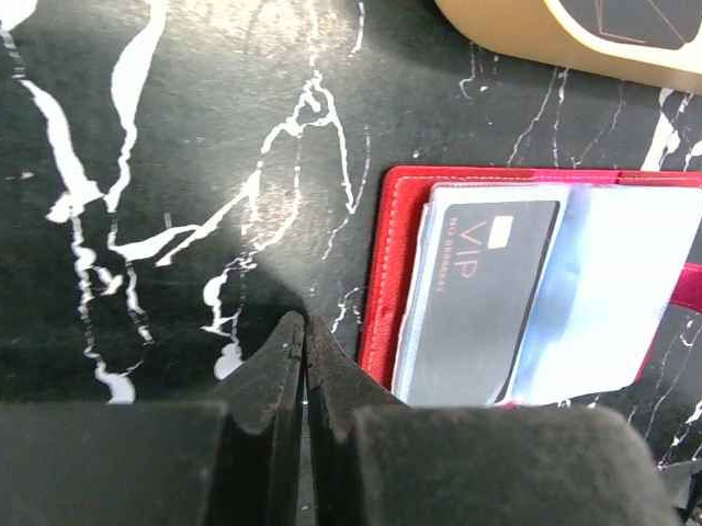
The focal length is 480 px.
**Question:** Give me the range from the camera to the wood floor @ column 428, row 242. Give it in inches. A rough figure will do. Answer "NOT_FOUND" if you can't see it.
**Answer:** NOT_FOUND

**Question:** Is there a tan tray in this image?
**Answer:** yes

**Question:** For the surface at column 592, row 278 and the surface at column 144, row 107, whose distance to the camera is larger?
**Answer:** surface at column 592, row 278

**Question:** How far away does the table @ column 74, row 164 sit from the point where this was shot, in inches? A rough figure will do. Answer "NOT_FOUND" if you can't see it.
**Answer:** 4

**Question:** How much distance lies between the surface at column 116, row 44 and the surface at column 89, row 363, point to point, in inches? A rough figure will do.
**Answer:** 3

